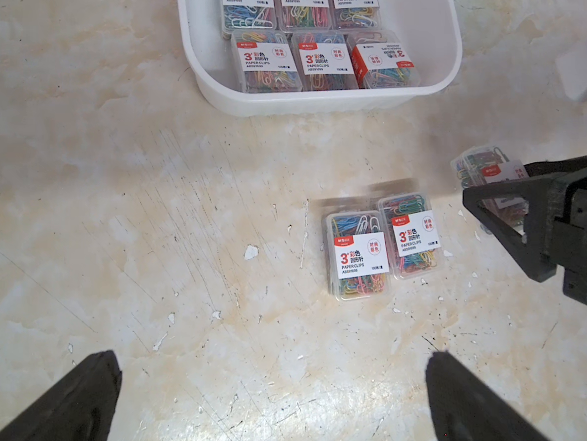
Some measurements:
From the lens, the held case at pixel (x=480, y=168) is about 0.283 m away.
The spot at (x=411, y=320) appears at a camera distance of 0.327 m.
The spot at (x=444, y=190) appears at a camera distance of 0.349 m.
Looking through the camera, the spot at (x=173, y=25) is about 0.283 m away.
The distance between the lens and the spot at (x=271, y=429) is 0.283 m.
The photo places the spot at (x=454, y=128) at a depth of 0.359 m.
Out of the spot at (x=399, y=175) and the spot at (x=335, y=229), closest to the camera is the spot at (x=335, y=229).
